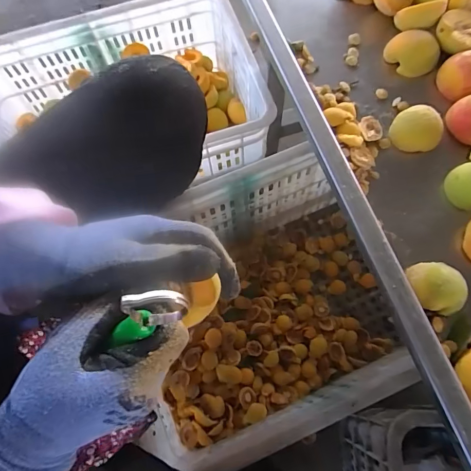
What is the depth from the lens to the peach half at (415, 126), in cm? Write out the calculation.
Opposite edges: (388, 129), (444, 128)
Real span across the view ≈ 6.1 cm
Span in pixels = √((444 - 388)² + (129 - 128)²) = 56 px
Focal length ≈ 370 px
Distance from the camera = focal length · real span / span in pixels = 370 · 6.1 / 56 = 40.3 cm
